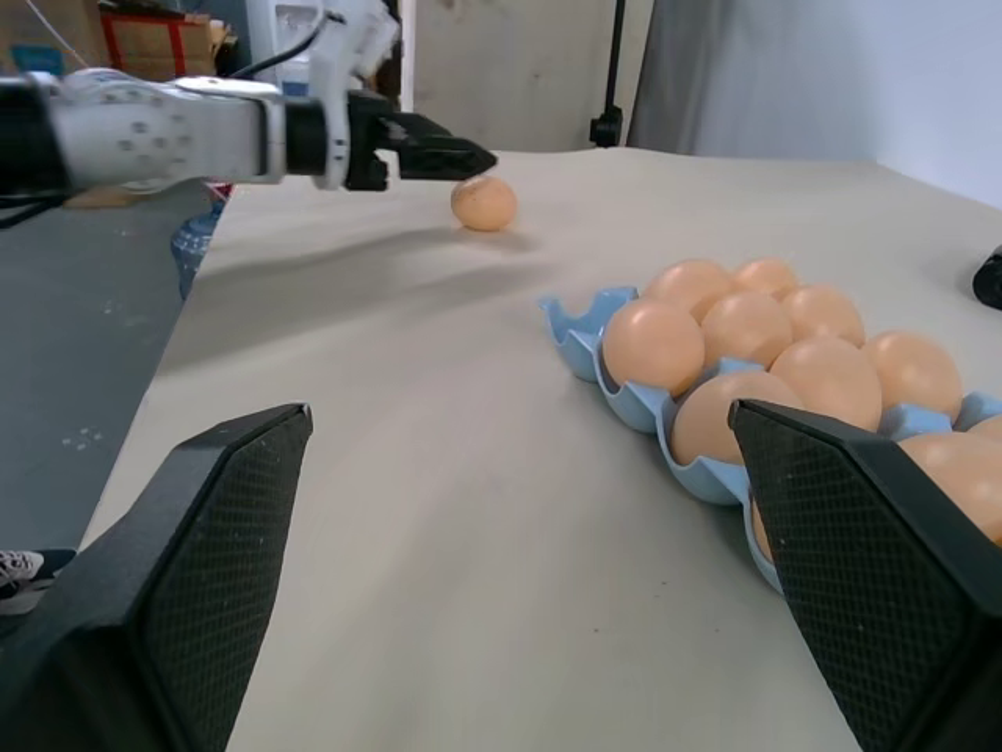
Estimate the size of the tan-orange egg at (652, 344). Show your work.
Real size ≈ 4.2 cm
Endpoints: (603, 335), (703, 355)
Size in pixels = √((703 − 603)² + (355 − 335)²) = 102 px
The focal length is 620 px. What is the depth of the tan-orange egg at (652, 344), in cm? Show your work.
Depth = focal length × real size / size in pixels = 620 × 4.2 / 102 = 25.5 cm
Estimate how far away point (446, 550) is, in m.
0.210
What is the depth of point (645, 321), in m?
0.252
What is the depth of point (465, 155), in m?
0.417
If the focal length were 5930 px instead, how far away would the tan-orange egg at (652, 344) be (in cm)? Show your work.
Depth = focal length × real size / size in pixels = 5930 × 4.2 / 102 = 244.2 cm
